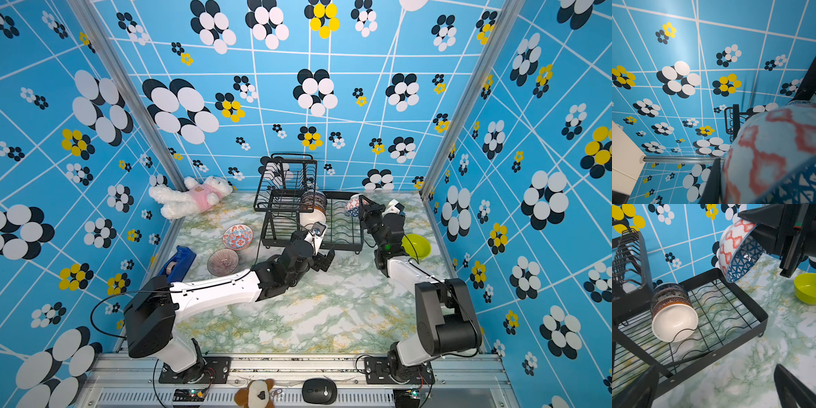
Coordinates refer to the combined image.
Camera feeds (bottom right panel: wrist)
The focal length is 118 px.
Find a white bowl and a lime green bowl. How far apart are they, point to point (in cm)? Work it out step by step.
White bowl: pixel (674, 322), depth: about 35.9 cm
Lime green bowl: pixel (811, 290), depth: about 40.2 cm
Gap across the image: about 46.2 cm
Depth gap = 40.2 - 35.9 = 4.3 cm
Total distance = sqrt(gap across the image^2 + depth gap^2) = sqrt(46.2^2 + 4.3^2) = 46.4 cm
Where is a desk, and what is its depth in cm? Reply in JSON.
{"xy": [804, 341], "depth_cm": 30.5}
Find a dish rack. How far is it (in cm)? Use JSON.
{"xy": [721, 351], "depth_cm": 26.9}
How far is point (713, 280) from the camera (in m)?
0.505
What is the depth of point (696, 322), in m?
0.344
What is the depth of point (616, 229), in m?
0.355
